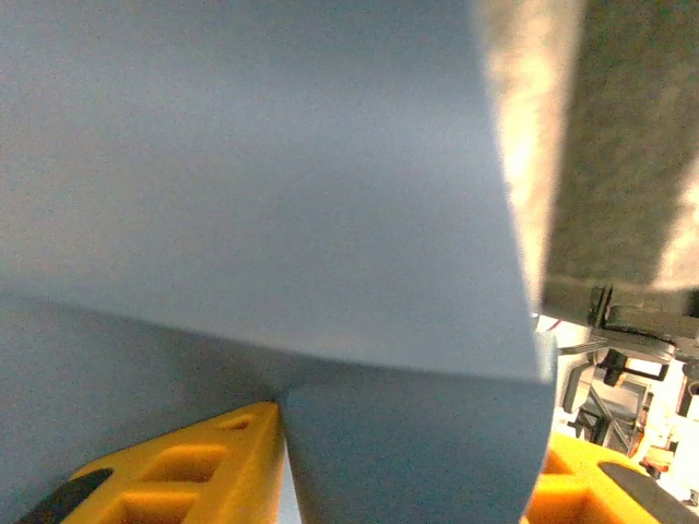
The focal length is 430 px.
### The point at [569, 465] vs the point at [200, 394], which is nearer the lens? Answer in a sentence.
I'd say the point at [569, 465].

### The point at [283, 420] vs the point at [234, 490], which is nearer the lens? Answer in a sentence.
I'd say the point at [234, 490].

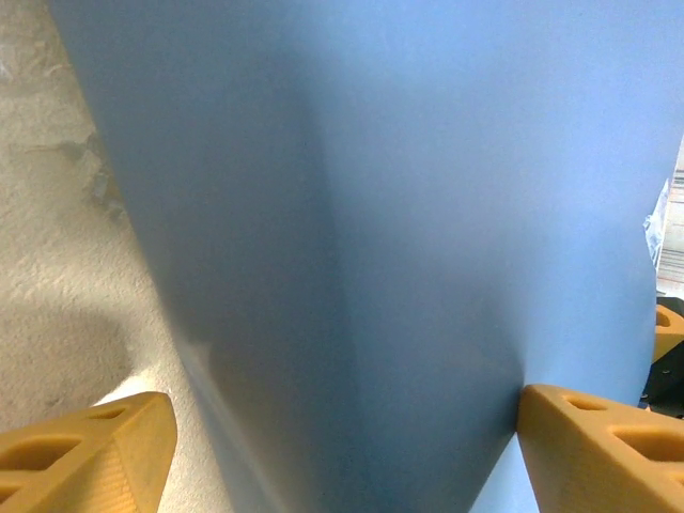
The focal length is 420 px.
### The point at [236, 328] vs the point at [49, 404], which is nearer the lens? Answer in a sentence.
I'd say the point at [236, 328].

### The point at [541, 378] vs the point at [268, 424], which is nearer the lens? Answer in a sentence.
I'd say the point at [268, 424].

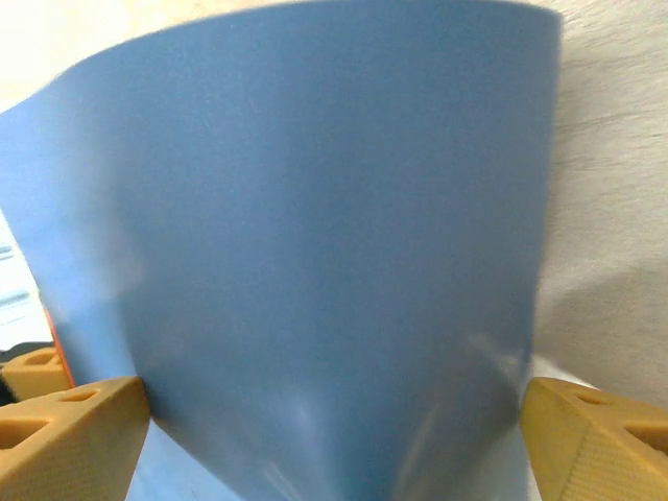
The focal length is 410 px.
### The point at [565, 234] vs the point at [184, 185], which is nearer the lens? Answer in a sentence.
I'd say the point at [184, 185].

